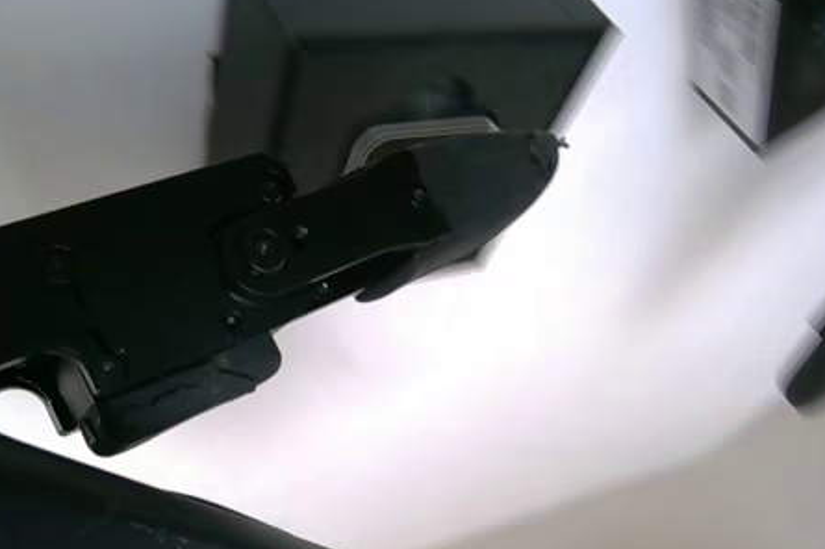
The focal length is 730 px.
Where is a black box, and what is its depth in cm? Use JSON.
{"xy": [347, 41], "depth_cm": 14.5}
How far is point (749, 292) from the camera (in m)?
0.48
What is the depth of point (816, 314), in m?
0.58
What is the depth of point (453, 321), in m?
0.35
